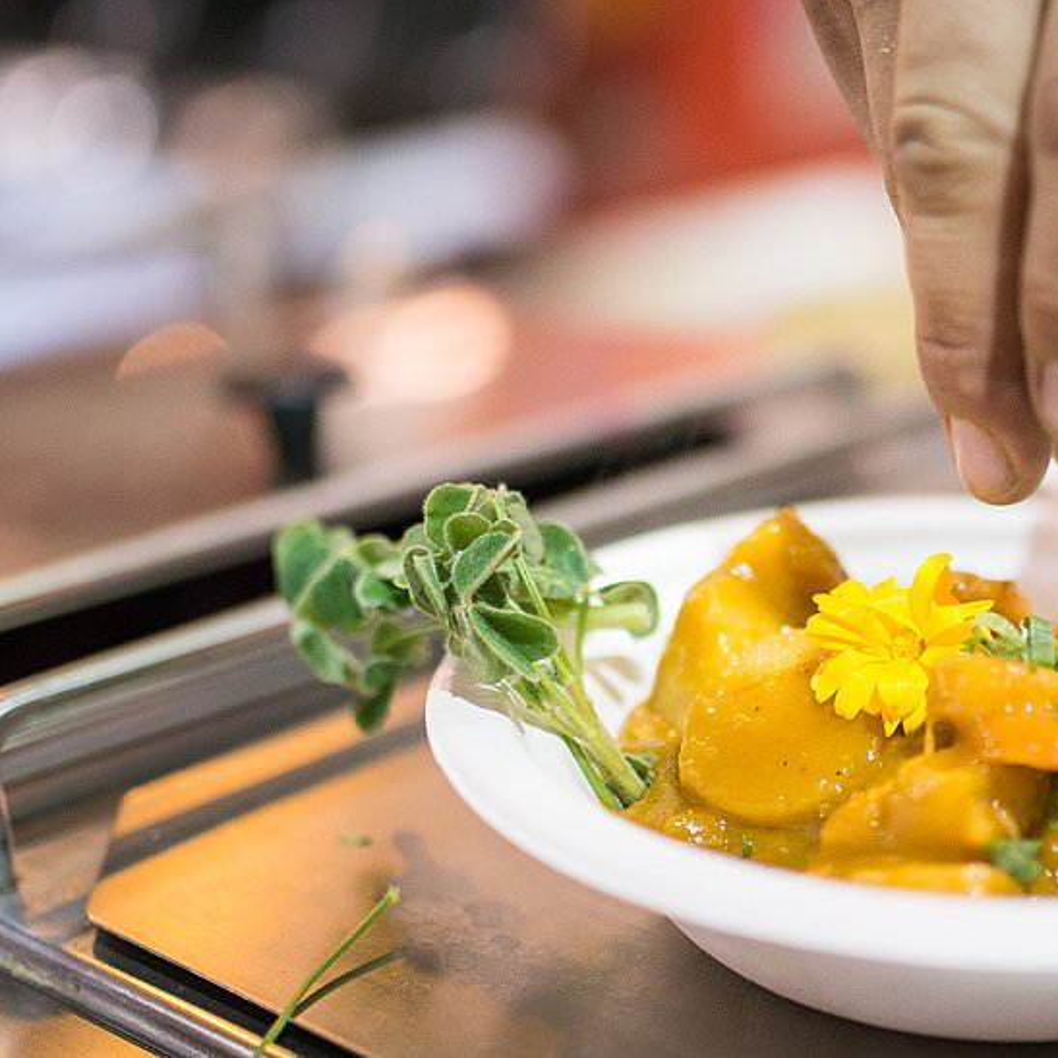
viewer distance to the yellow curry dish located at (x=950, y=734) (meters)	0.377
farther of the rim of bowl located at (x=973, y=925) and the metal handle located at (x=213, y=552)	metal handle
farthest of the plated food located at (x=1031, y=933) and the microgreen garnish located at (x=472, y=610)	microgreen garnish
distance camera to pixel (x=913, y=685) (meters)	0.379
pixel (x=981, y=805) depth estimate (meters)	0.358
sensor-to-pixel (x=983, y=55) distance (meters)	0.345
